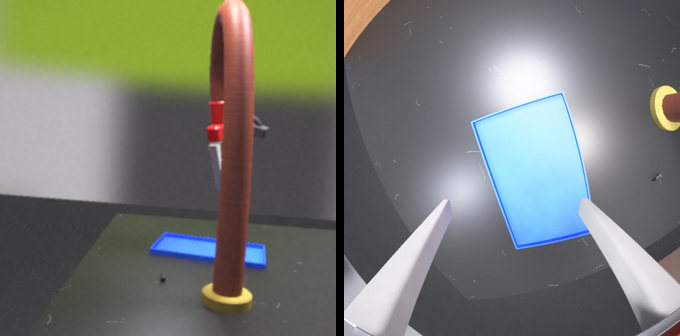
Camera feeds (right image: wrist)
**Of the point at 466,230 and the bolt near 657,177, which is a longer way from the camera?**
the point at 466,230

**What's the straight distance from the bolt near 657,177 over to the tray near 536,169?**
0.261 meters

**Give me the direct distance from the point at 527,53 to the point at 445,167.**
0.274 meters

